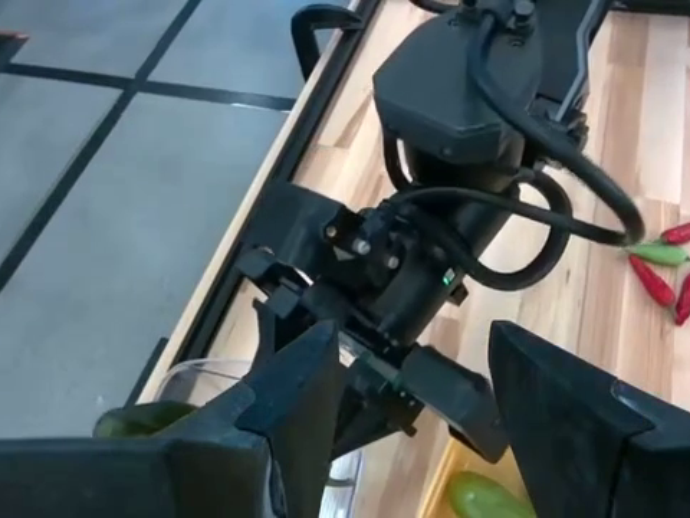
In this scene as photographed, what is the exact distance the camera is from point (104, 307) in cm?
155.5

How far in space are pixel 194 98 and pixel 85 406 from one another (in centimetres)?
125.8

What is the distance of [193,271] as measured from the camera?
155.8 centimetres

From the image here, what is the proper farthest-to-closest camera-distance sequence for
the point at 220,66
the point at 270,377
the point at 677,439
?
1. the point at 220,66
2. the point at 270,377
3. the point at 677,439

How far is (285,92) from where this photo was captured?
1.90 meters

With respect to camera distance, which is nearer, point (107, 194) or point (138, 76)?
point (107, 194)

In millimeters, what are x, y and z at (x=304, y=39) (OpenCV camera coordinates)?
(-57, -307, 657)

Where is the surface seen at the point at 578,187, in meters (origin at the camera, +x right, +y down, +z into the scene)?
(0.245, -0.075, 0.475)

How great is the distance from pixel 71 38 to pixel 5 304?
1.47 m

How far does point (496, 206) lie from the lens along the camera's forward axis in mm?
220

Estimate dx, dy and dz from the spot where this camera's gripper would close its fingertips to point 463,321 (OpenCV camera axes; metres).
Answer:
(0.094, 0.038, 0.319)

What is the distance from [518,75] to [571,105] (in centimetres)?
6.9

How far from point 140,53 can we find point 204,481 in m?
2.56

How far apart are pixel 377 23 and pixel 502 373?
66.5 cm

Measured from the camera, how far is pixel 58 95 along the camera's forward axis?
2158 millimetres

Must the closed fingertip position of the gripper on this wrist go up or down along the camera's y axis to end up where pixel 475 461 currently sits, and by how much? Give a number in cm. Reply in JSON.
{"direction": "down", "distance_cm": 13.9}

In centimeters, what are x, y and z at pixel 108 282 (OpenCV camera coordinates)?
(-79.1, 8.0, 160.0)

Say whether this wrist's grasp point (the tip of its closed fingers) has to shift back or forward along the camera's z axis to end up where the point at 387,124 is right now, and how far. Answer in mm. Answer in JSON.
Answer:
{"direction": "forward", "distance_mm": 89}

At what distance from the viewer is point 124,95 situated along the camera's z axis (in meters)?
2.08

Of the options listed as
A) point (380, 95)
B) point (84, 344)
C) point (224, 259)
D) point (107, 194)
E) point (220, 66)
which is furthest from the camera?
point (220, 66)

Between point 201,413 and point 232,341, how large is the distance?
0.41 meters

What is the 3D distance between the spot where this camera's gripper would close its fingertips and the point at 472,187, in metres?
0.13

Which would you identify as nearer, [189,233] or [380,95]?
[380,95]

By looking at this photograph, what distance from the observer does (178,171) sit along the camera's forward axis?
1792 millimetres

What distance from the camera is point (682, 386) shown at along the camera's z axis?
0.37 m

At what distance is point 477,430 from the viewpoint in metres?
0.18
